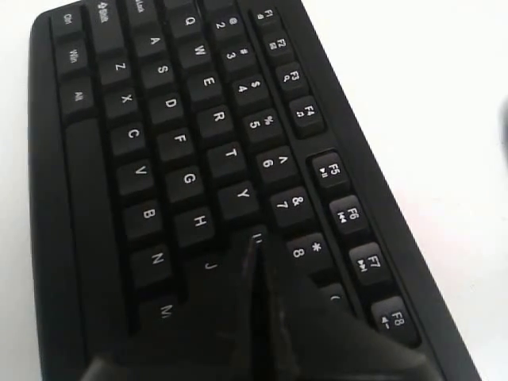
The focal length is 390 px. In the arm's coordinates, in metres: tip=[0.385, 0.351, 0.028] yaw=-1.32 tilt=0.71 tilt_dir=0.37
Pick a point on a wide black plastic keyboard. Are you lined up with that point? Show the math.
Wide black plastic keyboard: pixel (171, 148)
Spot straight below the gripper: (262, 290)
Error right in the image ≈ -0.039 m
Error up in the image ≈ 0.057 m
Image right, in the arm's axes = (cos(yaw), sin(yaw)) = (cos(-1.32), sin(-1.32)) = (0.248, -0.969)
Image up, in the arm's axes = (-sin(yaw), cos(yaw)) = (0.969, 0.248)
Move = error right * image right + error up * image up = -0.039 * (0.248, -0.969) + 0.057 * (0.969, 0.248) = (0.046, 0.052) m
Target = tip + move = (0.385, 0.351) + (0.046, 0.052) = (0.431, 0.403) m
Distance to move = sqrt(0.046^2 + 0.052^2) = 0.069 m
Lined up (within 0.02 m)? 0.069 >= 0.02, so no
